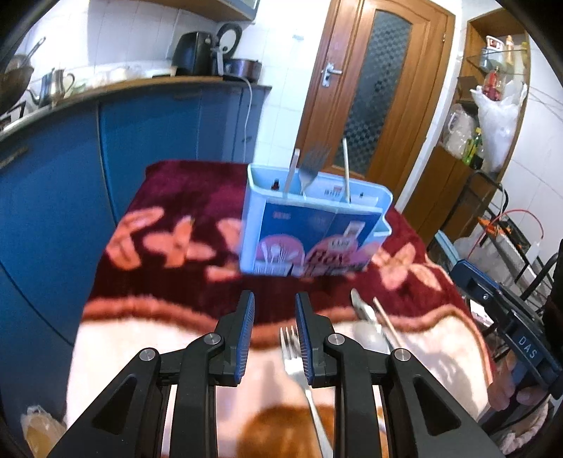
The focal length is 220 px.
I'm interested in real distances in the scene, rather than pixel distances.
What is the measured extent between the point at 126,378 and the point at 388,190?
5.573 ft

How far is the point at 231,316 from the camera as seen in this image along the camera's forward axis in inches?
3.84

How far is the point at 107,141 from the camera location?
0.391 meters

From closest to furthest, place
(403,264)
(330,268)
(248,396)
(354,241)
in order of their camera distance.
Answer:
1. (248,396)
2. (354,241)
3. (330,268)
4. (403,264)

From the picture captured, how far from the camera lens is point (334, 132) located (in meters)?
1.309

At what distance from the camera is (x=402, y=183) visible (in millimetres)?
1365

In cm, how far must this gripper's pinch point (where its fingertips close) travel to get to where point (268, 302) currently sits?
10.4

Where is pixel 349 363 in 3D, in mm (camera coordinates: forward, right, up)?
(63, 25, -42)

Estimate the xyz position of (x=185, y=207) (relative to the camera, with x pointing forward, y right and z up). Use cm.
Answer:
(32.7, -14.8, 5.5)

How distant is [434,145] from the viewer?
1.049 m

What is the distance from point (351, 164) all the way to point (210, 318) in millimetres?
1500

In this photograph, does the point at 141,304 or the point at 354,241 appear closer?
the point at 141,304

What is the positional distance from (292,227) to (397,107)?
1.454m

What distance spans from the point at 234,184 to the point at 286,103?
4.034 ft

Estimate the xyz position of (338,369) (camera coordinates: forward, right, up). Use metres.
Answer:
(0.063, 0.021, -0.044)

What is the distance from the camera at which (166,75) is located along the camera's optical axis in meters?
0.656

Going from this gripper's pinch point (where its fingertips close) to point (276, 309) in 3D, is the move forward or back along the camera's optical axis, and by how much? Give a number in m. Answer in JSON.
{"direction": "forward", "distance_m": 0.093}

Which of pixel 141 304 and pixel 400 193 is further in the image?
pixel 400 193

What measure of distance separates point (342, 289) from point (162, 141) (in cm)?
71.0

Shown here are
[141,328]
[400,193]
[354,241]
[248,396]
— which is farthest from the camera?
[400,193]

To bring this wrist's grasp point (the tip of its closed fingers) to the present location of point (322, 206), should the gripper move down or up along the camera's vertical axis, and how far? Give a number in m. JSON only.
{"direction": "up", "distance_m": 0.065}

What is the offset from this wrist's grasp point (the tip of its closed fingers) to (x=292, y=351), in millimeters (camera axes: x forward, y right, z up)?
(60, 15, -71)

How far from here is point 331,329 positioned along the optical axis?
0.086 meters

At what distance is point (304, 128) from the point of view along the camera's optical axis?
4.414ft

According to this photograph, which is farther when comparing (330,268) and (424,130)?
(424,130)

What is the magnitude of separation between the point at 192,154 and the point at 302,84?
93.8 cm

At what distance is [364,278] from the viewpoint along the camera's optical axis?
0.286 metres
